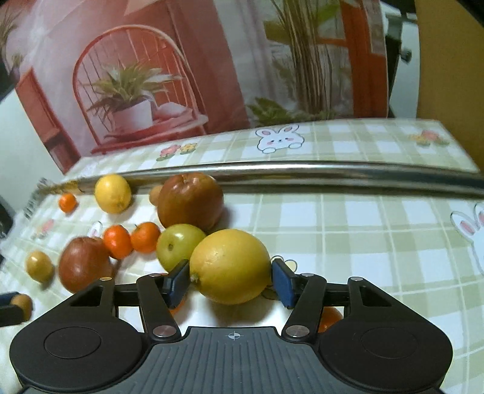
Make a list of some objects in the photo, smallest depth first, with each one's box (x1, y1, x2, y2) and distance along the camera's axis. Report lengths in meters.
1. yellow round fruit: [190, 229, 271, 305], 0.124 m
2. reddish brown apple: [58, 237, 113, 293], 0.179 m
3. metal rod: [39, 161, 484, 198], 0.183 m
4. reddish brown apple: [157, 172, 224, 232], 0.203 m
5. small orange fruit: [103, 225, 133, 259], 0.219 m
6. small orange fruit: [131, 222, 160, 253], 0.220 m
7. yellow round fruit: [94, 174, 132, 214], 0.271 m
8. small orange fruit: [58, 193, 77, 213], 0.340 m

